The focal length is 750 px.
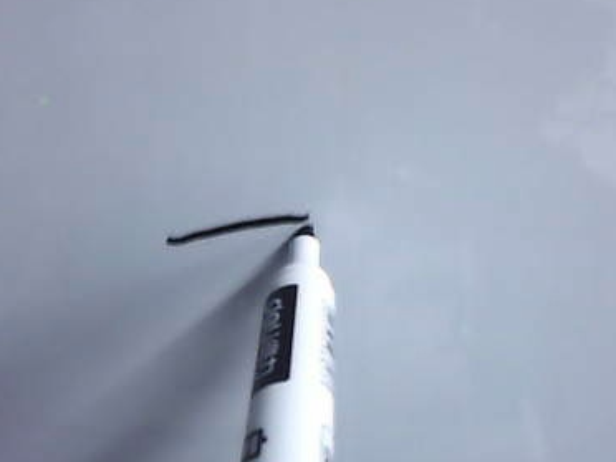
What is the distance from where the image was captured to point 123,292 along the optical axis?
0.190 m

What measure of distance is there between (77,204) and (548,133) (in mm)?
112

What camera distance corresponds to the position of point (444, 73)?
0.556 ft

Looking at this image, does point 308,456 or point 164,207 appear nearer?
point 308,456

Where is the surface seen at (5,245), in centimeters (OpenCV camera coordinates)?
(-7.3, 0.4, 18.8)

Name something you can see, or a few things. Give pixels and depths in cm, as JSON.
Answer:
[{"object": "whiteboard", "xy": [601, 118], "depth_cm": 16.8}, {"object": "marker pen", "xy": [287, 414], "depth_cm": 12.2}]

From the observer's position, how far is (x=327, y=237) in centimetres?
18.3

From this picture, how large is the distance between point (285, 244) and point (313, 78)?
0.039m

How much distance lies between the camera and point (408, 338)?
0.188m

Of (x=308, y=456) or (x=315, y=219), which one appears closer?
(x=308, y=456)

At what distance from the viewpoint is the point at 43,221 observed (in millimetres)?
186

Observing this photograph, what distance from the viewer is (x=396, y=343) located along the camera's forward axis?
0.619ft

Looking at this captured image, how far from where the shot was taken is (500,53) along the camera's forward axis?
0.166 meters

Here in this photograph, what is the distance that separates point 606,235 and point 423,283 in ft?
0.147

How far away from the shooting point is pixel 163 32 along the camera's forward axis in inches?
6.83

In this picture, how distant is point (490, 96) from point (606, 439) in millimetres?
97

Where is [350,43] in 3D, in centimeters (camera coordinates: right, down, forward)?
(1.0, -4.2, 17.0)

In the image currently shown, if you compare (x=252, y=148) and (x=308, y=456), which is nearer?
(x=308, y=456)
